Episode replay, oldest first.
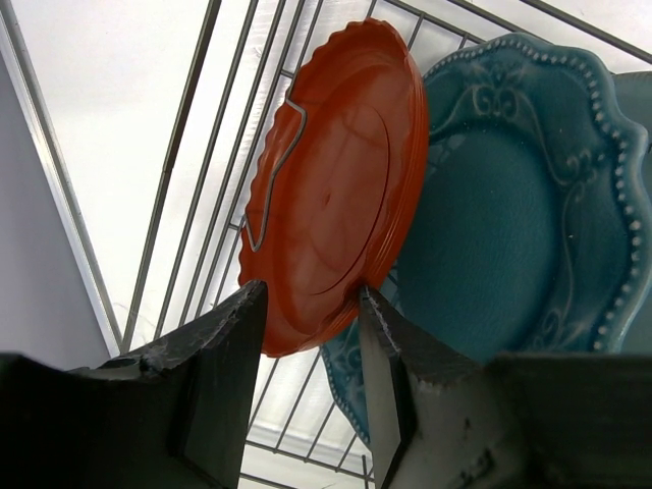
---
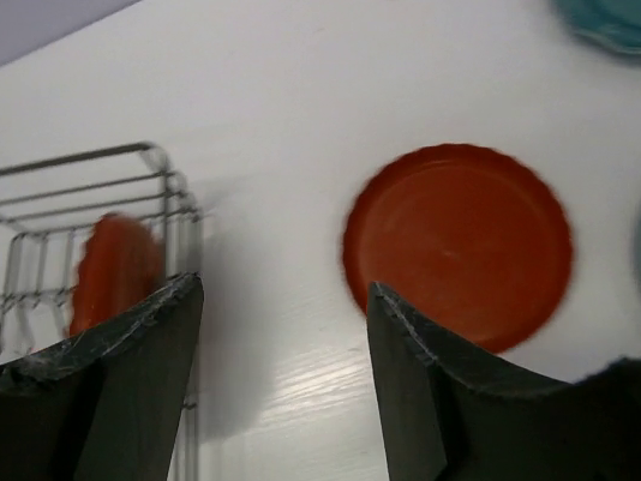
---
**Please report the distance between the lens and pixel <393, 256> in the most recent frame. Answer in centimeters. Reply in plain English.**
Its depth is about 39.2 cm.

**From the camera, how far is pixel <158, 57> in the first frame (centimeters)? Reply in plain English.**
Maybe 26.6 cm.

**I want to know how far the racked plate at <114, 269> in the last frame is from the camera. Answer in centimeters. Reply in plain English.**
Looks like 27.6 cm.

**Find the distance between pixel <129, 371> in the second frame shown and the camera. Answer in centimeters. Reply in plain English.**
8.8 cm, roughly.

